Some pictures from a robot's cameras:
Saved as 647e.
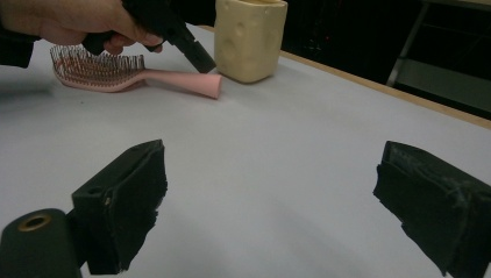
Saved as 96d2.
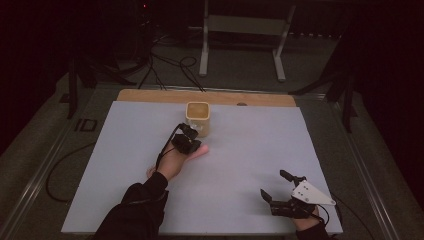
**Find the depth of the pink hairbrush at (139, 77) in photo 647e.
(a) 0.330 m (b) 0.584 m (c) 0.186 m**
(a) 0.330 m

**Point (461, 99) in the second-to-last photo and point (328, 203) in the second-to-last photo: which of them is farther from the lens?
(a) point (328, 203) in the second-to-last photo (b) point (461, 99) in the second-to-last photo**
(b) point (461, 99) in the second-to-last photo

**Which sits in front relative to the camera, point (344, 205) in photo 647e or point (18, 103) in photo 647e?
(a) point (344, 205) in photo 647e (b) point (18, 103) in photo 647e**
(a) point (344, 205) in photo 647e

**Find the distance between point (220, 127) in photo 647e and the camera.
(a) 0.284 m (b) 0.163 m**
(a) 0.284 m

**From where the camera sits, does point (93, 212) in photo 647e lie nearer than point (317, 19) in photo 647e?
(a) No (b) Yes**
(b) Yes

